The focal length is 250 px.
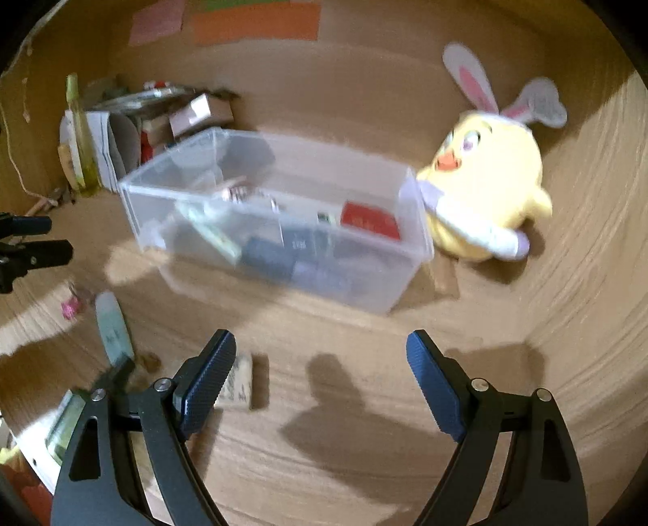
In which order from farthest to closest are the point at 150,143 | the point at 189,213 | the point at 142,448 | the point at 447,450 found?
the point at 150,143
the point at 189,213
the point at 447,450
the point at 142,448

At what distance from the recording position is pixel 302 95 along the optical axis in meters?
0.295

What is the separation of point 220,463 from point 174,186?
0.263 metres

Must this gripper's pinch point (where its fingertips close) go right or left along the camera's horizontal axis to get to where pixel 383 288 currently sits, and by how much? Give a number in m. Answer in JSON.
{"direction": "right", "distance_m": 0.046}

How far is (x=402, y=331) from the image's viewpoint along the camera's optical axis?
0.632 feet

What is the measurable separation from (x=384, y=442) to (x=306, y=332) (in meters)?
0.097

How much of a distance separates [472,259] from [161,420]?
0.288 meters

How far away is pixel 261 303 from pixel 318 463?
0.126 metres

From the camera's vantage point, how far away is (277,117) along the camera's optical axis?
0.324m

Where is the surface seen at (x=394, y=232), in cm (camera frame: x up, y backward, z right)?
(3.5, -22.8, 7.1)

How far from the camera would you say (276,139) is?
264 mm

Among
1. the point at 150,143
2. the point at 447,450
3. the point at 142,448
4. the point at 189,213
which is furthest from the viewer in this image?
the point at 150,143

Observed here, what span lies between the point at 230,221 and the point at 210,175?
0.177 m

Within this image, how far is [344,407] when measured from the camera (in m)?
0.144

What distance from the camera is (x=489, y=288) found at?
0.244 metres

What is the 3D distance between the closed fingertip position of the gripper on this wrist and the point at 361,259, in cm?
6.1

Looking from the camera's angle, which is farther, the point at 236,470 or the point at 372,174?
the point at 372,174

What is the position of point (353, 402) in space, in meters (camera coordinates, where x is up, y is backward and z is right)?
(-0.088, -0.148, 0.023)

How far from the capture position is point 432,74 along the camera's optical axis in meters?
0.230

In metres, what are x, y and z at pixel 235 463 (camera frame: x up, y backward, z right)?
(-0.114, -0.108, -0.049)

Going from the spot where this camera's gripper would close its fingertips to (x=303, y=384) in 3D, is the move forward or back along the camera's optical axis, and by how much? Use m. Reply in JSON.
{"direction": "forward", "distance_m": 0.024}

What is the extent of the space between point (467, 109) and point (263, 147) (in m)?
0.283

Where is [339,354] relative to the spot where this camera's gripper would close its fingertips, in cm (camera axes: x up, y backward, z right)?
(-2.5, -4.3, 1.4)

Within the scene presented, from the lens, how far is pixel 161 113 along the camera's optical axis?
25.6 cm

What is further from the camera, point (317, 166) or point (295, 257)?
point (317, 166)

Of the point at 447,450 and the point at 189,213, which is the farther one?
the point at 189,213

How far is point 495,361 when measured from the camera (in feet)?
0.580
